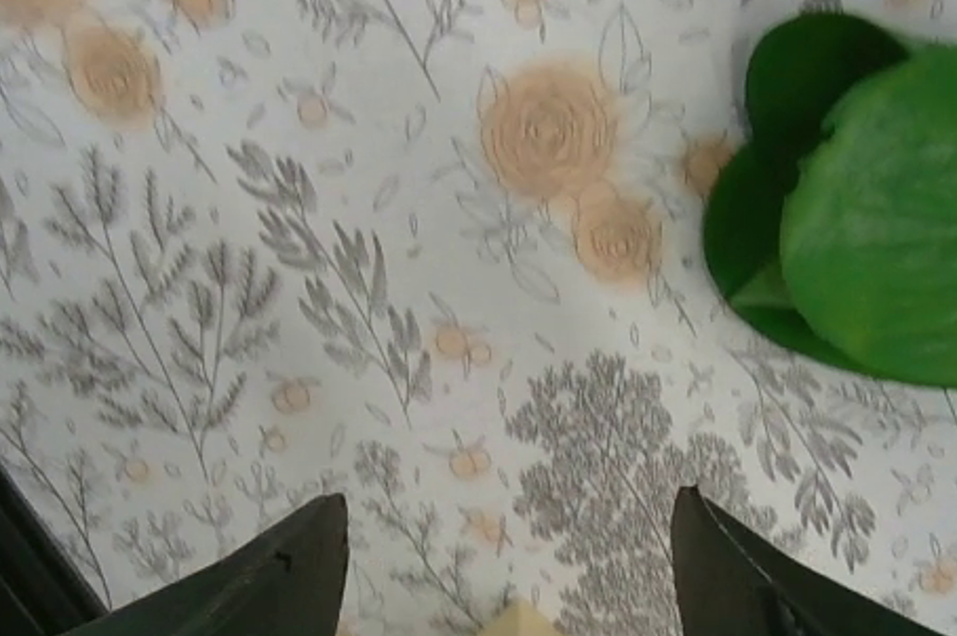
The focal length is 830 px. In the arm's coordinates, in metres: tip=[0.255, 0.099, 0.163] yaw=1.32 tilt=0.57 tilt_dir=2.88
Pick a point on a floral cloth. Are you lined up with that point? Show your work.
Floral cloth: pixel (260, 199)
Where the gripper would land: (510, 332)
Offset right in the picture ≈ -0.084 m
Offset up in the picture ≈ 0.047 m
Picture right, in the arm's axes = (cos(yaw), sin(yaw)) = (cos(1.32), sin(1.32)) = (0.248, 0.969)
Picture up, in the arm's axes = (-sin(yaw), cos(yaw)) = (-0.969, 0.248)
Move = offset right × picture right + offset up × picture up = -0.084 × (0.248, 0.969) + 0.047 × (-0.969, 0.248) = (-0.066, -0.070) m
Goal = tip + move = (0.255, 0.099) + (-0.066, -0.070) = (0.189, 0.029) m
Length of the move = √((-0.066)² + (-0.070)²) = 0.096 m
Lined up (within 0.02 m)? 0.096 ≥ 0.02, so no
